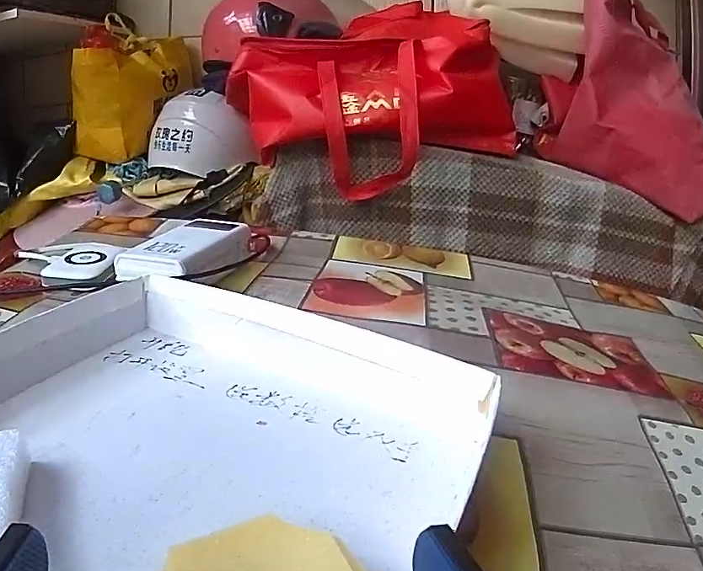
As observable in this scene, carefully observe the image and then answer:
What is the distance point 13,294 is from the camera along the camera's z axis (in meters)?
0.383

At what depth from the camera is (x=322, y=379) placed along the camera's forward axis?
0.971 ft

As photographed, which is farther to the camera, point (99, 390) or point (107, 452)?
point (99, 390)

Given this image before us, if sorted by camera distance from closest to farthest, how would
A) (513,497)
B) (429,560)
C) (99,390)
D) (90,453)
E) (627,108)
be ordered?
(429,560)
(90,453)
(513,497)
(99,390)
(627,108)

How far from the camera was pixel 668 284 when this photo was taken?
26.07 inches

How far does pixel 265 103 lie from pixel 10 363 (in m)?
0.569

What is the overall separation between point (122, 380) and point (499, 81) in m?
0.679

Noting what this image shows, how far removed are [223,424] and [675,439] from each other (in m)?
0.307

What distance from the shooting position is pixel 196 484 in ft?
0.688

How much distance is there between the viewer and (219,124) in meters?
0.842

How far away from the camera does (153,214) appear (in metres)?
0.808

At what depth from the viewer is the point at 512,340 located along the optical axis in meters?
0.416

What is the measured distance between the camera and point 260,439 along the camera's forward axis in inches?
9.81

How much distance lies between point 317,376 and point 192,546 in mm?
158

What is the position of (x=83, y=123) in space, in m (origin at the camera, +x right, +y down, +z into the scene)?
(-0.465, -0.320, 0.834)

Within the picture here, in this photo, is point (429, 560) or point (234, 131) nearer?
point (429, 560)

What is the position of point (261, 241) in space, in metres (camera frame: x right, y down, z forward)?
(-0.097, -0.050, 0.570)

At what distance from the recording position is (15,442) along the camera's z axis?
185mm

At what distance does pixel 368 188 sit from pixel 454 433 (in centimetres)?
49.9

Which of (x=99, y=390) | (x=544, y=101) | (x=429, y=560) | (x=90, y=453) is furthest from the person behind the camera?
(x=544, y=101)

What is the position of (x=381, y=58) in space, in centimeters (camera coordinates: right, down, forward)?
(5.7, -32.7, 70.1)

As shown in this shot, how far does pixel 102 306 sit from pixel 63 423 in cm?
10.0

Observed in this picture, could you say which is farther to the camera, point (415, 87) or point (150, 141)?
point (150, 141)
